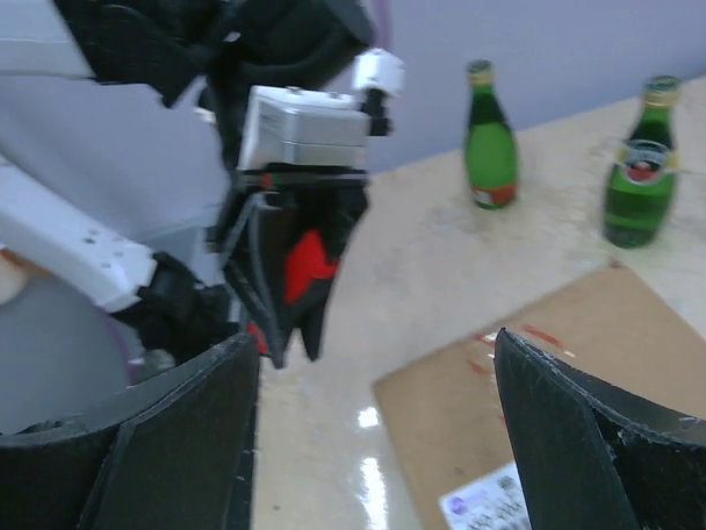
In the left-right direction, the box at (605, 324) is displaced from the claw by 0.136 meters right.
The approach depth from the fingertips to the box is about 0.074 meters.
